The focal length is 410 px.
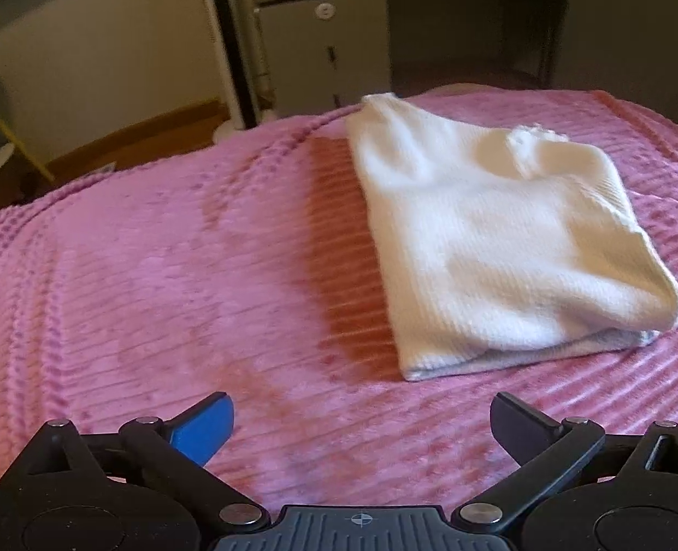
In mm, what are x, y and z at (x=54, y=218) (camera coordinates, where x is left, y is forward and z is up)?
(341, 402, 74)

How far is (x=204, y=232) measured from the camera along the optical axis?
1.112ft

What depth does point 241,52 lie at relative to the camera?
127.1 centimetres

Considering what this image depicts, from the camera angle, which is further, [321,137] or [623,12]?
[623,12]

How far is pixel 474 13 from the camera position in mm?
1477

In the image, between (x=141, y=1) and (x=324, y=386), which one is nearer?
(x=324, y=386)

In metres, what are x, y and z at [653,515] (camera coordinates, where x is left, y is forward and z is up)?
(-0.054, 0.045, -0.041)

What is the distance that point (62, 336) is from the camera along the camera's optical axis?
28.2 centimetres

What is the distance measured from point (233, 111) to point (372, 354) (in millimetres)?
1452

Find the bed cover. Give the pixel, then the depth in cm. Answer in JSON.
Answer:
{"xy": [167, 275], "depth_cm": 30.7}

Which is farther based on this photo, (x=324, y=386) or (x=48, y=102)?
(x=48, y=102)

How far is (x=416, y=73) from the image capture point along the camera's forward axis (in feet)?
5.437

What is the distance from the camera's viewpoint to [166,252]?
1.070 feet

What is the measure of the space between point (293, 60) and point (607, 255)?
1.216m

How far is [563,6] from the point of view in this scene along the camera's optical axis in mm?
1144

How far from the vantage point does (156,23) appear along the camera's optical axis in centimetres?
129.6

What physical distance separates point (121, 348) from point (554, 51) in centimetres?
175.6

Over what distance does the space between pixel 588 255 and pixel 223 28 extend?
4.559 feet
